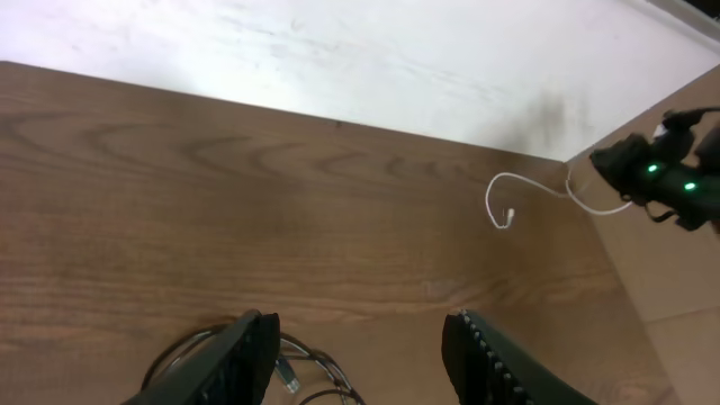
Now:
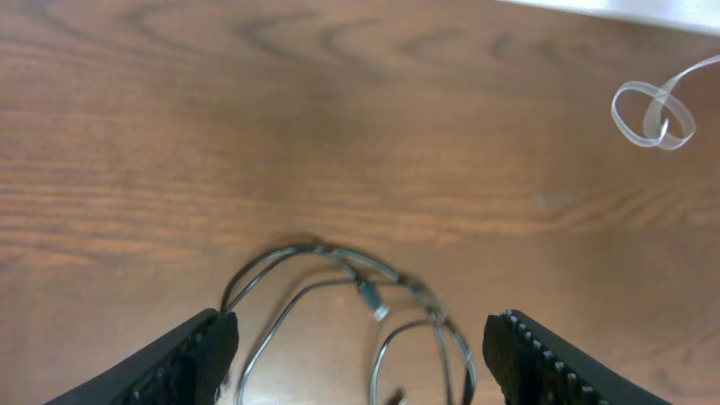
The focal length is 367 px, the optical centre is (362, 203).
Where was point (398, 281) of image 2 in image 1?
[309, 356]
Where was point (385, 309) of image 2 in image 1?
[298, 382]
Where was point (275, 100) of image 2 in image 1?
[208, 204]
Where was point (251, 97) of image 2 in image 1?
[188, 201]
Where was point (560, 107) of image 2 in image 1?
[442, 211]
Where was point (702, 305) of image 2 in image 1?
[565, 370]
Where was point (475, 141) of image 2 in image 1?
[375, 238]
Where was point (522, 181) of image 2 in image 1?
[414, 270]
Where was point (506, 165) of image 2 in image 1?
[401, 257]
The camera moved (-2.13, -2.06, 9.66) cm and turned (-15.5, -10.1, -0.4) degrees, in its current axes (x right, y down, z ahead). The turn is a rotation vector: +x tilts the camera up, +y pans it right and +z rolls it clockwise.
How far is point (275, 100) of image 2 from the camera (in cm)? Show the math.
In image 1: (208, 204)
Lens distortion: small
Corrected for the turn = (208, 204) rotated by (15.5, 10.1, 0.4) degrees = (276, 104)
Parallax in y = 104 − 100 = 4 px, too small to triangulate
Depth ≈ 39.9 cm
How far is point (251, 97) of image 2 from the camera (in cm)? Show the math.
In image 1: (188, 201)
Lens distortion: small
Corrected for the turn = (188, 201) rotated by (15.5, 10.1, 0.4) degrees = (258, 101)
Parallax in x = 258 − 251 = 7 px, too small to triangulate
Depth ≈ 39.2 cm
